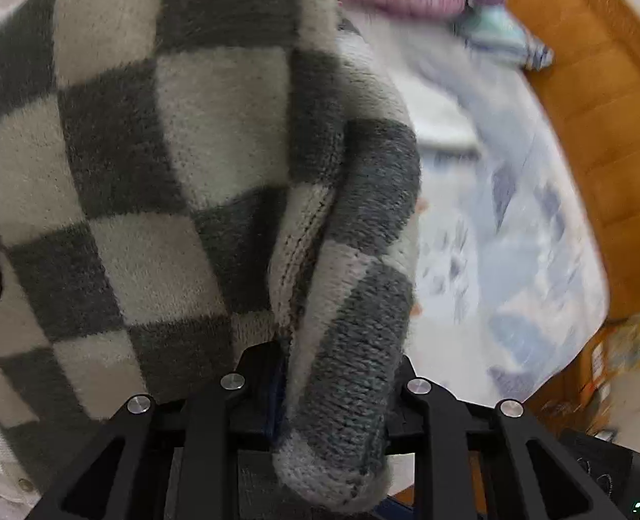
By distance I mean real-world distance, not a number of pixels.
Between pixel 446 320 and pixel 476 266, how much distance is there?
0.349 feet

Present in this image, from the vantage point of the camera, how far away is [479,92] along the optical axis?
57.6cm

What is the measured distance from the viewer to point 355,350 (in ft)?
0.227

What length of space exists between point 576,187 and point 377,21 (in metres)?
0.745

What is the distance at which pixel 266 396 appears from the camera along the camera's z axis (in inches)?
2.92

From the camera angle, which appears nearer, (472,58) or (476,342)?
(476,342)

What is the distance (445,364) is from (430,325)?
2.18 inches

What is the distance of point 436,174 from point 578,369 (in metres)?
0.718

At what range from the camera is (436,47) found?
54.8cm

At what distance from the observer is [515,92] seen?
2.255 ft

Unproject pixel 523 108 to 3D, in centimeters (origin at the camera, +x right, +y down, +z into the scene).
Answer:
(58.5, -43.2, 67.7)

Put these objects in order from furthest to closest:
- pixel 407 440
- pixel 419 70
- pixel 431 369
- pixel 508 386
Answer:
pixel 419 70
pixel 508 386
pixel 431 369
pixel 407 440

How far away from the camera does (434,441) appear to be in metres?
0.054

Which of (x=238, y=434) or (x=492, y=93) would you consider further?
(x=492, y=93)

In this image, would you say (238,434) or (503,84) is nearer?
(238,434)

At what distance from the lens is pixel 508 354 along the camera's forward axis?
409mm

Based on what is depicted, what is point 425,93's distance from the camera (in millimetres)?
455

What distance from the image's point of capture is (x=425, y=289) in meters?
0.351

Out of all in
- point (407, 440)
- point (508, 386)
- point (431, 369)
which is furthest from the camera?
point (508, 386)

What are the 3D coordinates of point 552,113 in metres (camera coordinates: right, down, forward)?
(0.747, -0.465, 0.707)

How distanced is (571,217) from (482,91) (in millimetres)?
417

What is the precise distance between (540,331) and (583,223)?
0.470 metres

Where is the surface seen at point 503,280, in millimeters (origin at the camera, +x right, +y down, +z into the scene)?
(292, 34, 435)
